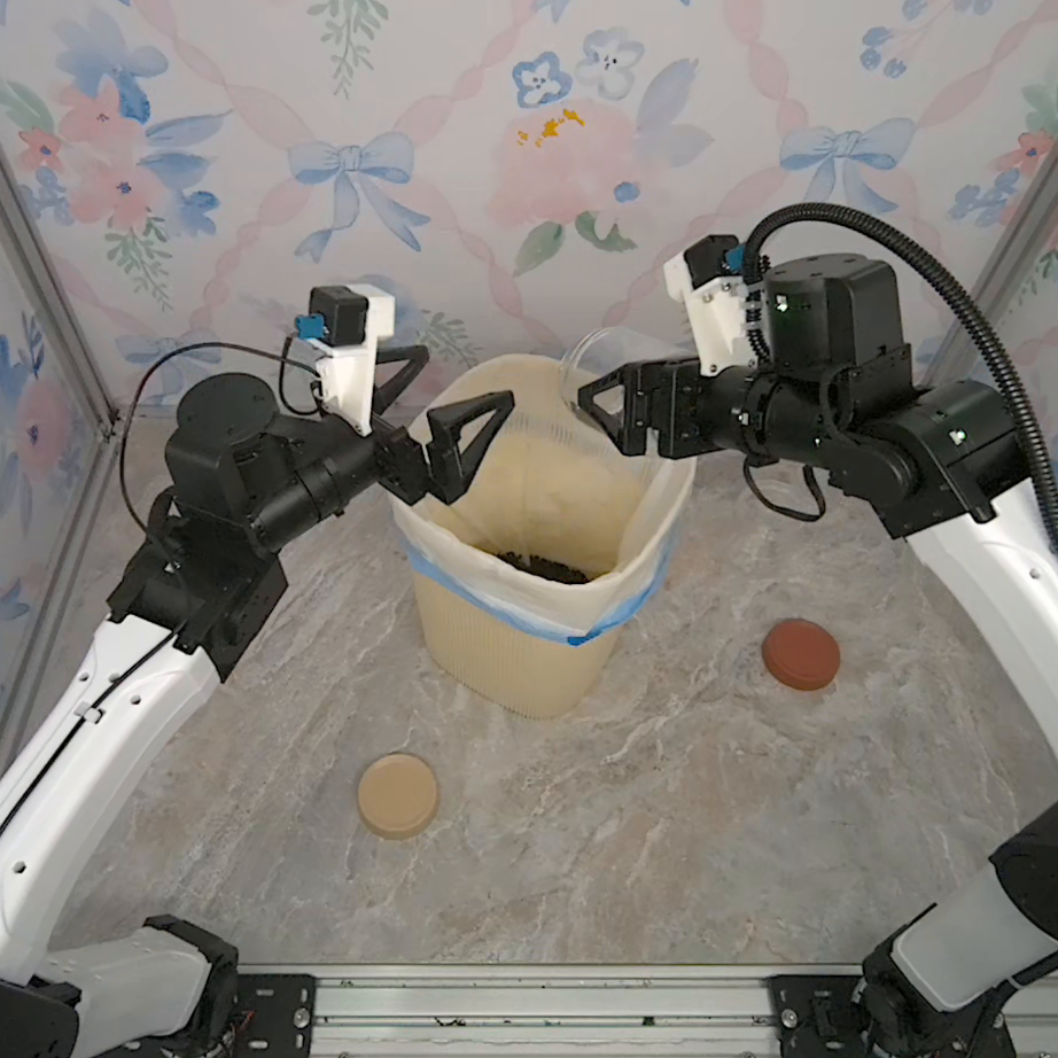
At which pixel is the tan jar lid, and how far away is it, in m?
(399, 796), 0.873 m
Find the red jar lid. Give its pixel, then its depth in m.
(804, 655), 0.978 m
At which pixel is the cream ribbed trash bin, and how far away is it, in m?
(523, 673), 0.970 m
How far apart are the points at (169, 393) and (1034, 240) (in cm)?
113.9
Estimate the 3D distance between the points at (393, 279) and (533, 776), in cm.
63.0
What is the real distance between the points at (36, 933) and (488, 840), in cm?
52.2
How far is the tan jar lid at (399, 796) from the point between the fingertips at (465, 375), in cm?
46.4
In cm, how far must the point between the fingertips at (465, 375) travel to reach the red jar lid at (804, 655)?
58.3
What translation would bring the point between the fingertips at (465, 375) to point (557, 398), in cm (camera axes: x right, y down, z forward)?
7.6, 0.9, 6.8
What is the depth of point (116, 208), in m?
1.02
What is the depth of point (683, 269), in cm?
59.3
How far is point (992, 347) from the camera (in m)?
0.43
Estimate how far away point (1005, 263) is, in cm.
104.6
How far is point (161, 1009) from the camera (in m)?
0.63
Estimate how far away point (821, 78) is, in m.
0.91
